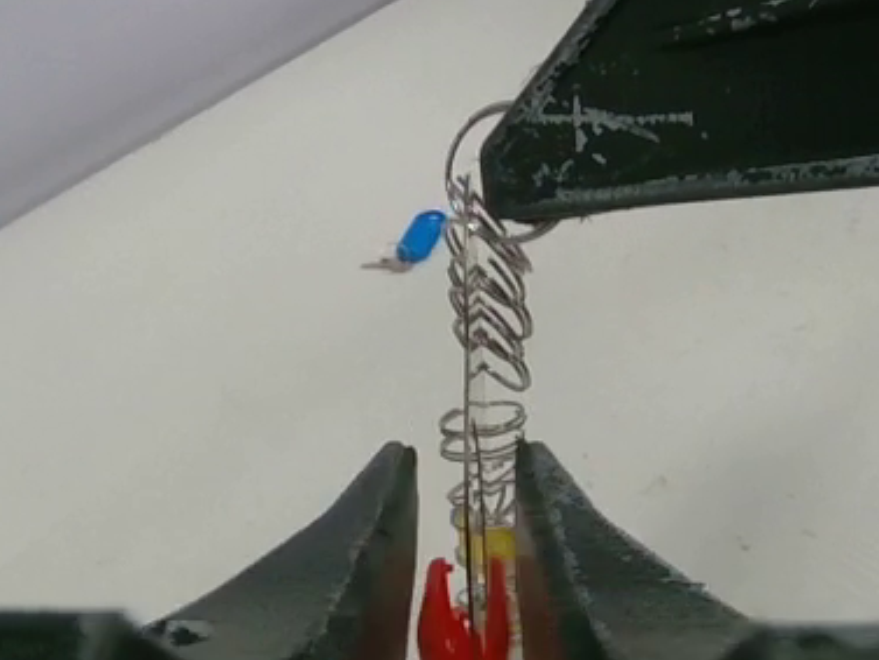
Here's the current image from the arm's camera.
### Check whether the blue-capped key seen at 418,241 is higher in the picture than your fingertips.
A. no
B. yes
B. yes

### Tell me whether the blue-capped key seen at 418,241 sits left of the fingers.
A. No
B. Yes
B. Yes

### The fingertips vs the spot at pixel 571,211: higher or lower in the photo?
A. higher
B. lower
B. lower

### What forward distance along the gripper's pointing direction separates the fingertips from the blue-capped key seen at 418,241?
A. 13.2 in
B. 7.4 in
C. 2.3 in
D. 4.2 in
A. 13.2 in

